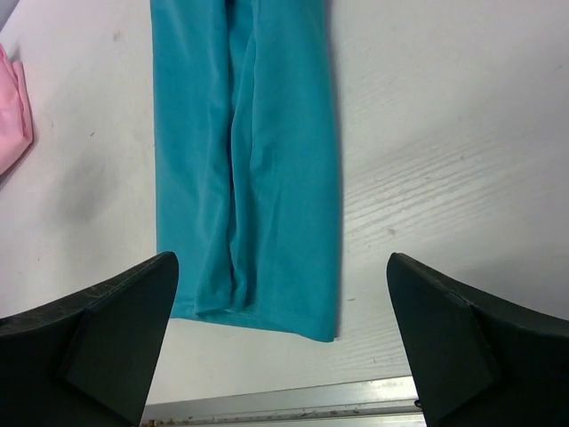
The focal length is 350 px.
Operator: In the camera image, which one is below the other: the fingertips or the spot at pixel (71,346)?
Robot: In the camera image, the spot at pixel (71,346) is below the fingertips.
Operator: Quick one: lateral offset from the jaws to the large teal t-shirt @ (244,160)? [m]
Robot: 0.029 m left, more or less.
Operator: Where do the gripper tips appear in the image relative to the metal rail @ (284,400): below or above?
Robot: In the image, the gripper tips are above the metal rail @ (284,400).
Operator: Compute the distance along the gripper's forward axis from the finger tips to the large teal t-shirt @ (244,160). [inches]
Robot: Estimated 5.5 in.
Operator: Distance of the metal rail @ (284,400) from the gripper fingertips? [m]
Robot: approx 0.186 m
